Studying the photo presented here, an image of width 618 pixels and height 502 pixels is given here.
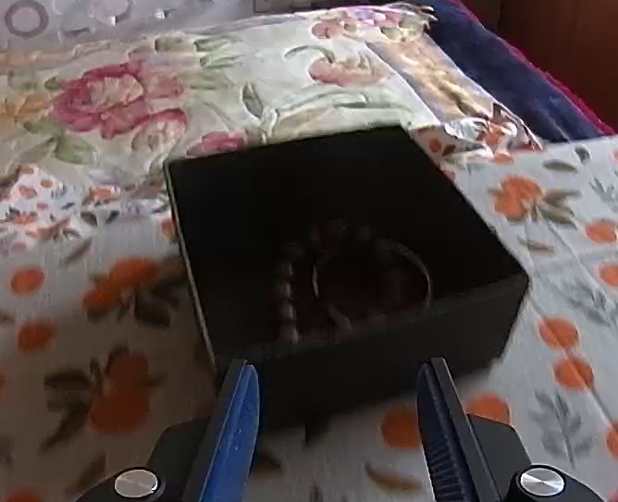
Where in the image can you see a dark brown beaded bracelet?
[355, 278]

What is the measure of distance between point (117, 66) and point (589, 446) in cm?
115.8

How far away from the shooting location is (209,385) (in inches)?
9.56

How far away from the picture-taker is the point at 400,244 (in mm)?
297

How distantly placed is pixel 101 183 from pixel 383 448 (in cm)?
72.3

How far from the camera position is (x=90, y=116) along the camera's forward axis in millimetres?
975

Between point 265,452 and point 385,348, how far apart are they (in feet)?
0.217

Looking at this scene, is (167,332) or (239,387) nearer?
(239,387)

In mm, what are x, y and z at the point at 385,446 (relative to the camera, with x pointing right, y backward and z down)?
(30, -220, 80)

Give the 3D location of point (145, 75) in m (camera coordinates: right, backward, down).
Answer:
(-0.335, -1.088, -0.354)

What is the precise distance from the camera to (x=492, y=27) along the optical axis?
5.948 ft

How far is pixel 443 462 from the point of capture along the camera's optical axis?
90 millimetres

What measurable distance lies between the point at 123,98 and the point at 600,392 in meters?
0.994

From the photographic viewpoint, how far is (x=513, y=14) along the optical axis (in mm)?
1749

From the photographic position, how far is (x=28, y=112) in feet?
3.261

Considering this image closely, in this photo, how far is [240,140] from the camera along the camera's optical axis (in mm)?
885

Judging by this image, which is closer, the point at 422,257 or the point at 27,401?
the point at 27,401

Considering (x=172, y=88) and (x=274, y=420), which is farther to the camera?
(x=172, y=88)
